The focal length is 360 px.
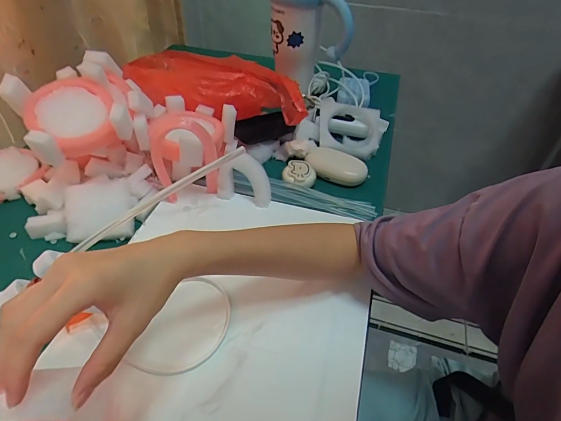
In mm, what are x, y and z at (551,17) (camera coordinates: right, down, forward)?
(705, -502, 928)

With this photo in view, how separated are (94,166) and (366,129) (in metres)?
0.440

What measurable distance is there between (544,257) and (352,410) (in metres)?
0.203

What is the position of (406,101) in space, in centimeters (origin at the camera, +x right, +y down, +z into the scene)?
(44.6, -38.4, 125.9)

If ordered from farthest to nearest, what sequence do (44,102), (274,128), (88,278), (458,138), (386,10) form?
(458,138) > (386,10) > (274,128) > (44,102) > (88,278)

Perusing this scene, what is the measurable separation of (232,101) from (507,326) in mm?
457

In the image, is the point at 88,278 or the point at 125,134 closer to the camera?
the point at 88,278

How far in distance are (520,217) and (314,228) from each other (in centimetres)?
17.7

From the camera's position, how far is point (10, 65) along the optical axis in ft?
2.010

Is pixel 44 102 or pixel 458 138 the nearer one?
pixel 44 102

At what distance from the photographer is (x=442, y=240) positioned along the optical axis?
11.68 inches

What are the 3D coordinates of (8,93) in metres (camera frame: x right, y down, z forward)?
(-0.312, -0.135, 0.409)

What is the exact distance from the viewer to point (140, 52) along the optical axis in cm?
83.1

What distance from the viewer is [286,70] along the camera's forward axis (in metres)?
0.700

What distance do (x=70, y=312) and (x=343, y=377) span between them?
25.1 cm

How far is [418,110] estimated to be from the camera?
4.161 ft

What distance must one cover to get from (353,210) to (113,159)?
1.164 ft

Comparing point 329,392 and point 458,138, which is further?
point 458,138

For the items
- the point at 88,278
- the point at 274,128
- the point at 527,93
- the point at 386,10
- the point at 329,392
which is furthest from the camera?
the point at 527,93

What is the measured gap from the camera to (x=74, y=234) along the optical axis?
440mm

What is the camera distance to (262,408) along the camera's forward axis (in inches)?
12.54

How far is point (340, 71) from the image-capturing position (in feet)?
2.379

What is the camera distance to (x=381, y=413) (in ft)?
1.454
